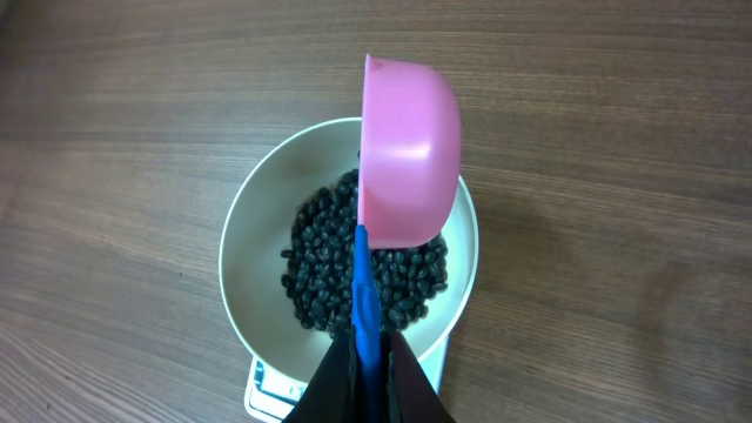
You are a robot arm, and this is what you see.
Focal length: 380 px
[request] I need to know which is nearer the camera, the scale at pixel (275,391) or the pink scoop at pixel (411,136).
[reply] the pink scoop
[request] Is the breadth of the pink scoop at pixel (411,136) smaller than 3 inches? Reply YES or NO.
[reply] YES
